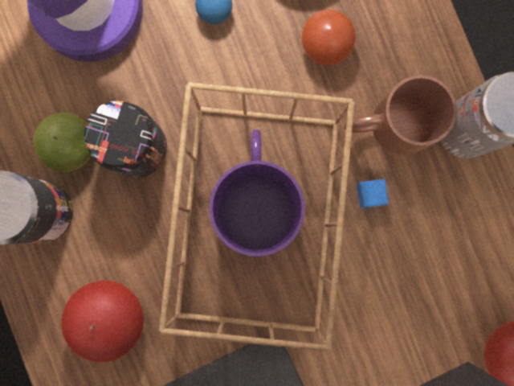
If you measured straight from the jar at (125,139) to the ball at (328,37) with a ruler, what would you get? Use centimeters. 22.7 cm.
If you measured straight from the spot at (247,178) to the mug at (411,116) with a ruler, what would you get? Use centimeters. 18.9 cm.
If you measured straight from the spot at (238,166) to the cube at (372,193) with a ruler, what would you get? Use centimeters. 16.1 cm.
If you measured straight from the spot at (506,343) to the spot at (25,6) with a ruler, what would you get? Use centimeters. 61.5 cm.
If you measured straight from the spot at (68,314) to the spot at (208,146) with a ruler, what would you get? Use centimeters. 22.5 cm.
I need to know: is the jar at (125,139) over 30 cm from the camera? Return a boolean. True
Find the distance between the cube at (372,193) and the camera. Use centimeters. 67.3 cm.
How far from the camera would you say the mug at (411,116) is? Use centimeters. 70.1 cm.
